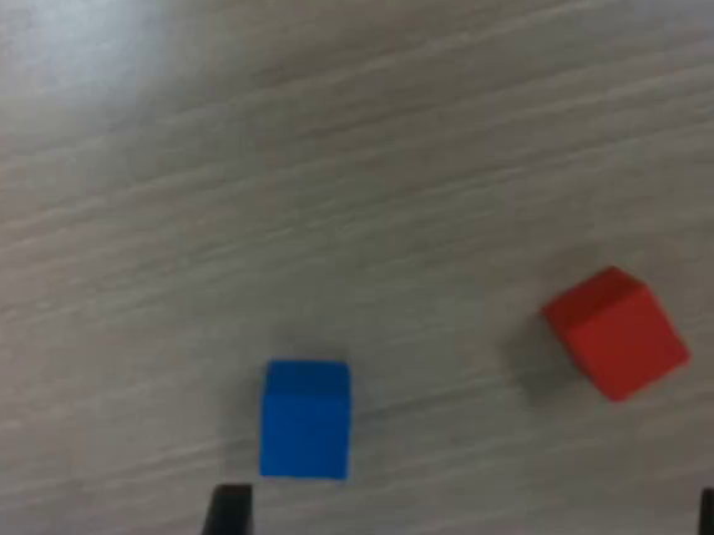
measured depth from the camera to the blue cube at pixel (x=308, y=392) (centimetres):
21.8
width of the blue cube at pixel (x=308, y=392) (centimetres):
2.5
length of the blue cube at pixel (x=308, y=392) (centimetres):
3.6
